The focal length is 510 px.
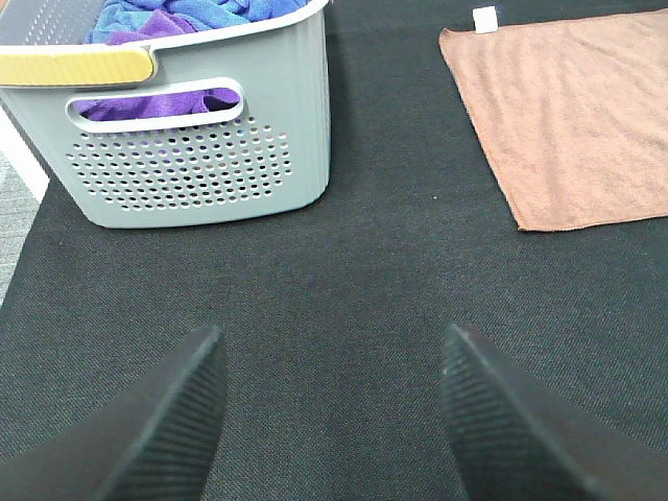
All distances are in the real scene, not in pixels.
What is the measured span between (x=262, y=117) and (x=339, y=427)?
22.8cm

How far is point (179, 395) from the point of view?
0.300ft

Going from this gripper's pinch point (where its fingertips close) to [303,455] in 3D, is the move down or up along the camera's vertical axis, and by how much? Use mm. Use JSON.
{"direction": "down", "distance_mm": 118}

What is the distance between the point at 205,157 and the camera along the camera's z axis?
407 millimetres

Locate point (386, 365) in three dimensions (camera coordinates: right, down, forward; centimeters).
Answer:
(4.0, 10.1, 37.8)

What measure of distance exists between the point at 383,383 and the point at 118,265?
249 mm

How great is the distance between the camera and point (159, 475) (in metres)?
0.083

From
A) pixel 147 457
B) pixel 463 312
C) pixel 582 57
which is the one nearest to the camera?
pixel 147 457

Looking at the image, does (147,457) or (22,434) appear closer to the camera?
(147,457)

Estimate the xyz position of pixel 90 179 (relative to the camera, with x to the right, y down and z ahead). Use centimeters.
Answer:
(-19.5, -3.9, 41.9)

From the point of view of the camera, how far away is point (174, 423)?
0.090 metres

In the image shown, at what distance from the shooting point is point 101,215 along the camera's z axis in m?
0.455

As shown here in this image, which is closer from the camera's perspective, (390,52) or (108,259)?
(108,259)

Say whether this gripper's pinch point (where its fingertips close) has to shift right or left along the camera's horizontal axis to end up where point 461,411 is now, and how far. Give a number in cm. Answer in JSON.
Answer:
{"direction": "right", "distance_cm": 2.8}

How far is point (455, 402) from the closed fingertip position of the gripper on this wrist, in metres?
0.029

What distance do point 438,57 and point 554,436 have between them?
0.607 m

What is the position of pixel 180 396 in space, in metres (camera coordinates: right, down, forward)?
(-0.027, 0.030, 0.092)

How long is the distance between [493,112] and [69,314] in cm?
45.2

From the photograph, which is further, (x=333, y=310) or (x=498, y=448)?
(x=333, y=310)

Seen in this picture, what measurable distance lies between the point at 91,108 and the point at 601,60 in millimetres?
548

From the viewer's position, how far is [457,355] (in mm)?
112

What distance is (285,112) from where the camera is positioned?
15.26 inches

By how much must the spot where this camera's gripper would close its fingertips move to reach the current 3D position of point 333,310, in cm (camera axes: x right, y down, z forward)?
(0.1, 3.4, 28.9)

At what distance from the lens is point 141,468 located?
0.245ft

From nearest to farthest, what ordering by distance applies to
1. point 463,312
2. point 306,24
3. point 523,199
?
point 306,24, point 463,312, point 523,199

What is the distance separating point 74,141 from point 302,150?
0.561 feet

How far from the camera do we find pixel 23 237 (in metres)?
0.504
